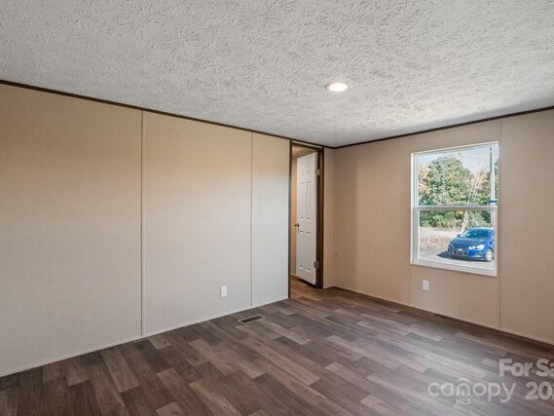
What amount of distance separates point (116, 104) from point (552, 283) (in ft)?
15.0

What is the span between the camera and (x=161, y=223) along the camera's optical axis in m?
3.14

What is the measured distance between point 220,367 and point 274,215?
211 cm

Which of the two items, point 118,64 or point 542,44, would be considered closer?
point 542,44

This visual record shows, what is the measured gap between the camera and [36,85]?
249 centimetres

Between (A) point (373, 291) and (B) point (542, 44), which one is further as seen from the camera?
(A) point (373, 291)

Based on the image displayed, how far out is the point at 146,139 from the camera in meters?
3.05

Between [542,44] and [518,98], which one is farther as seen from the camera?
[518,98]

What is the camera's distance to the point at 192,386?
223cm

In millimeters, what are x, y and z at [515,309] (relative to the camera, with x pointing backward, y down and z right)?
(-2953, 1062, 2504)

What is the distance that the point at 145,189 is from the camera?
120 inches

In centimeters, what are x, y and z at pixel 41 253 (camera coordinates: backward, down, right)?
(-253, 39, -198)

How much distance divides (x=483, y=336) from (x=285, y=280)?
2.43 metres

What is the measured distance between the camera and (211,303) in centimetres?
352

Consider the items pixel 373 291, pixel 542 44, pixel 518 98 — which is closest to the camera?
pixel 542 44

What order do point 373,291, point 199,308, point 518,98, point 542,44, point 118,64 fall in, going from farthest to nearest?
point 373,291
point 199,308
point 518,98
point 118,64
point 542,44

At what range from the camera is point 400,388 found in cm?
215

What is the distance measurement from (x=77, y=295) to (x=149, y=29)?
2312 mm

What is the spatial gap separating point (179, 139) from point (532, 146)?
12.1 ft

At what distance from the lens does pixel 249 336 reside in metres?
3.06

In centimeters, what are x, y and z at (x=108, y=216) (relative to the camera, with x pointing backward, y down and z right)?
(-283, 8, -160)

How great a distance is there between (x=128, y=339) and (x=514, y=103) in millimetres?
4386

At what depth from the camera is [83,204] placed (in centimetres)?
271
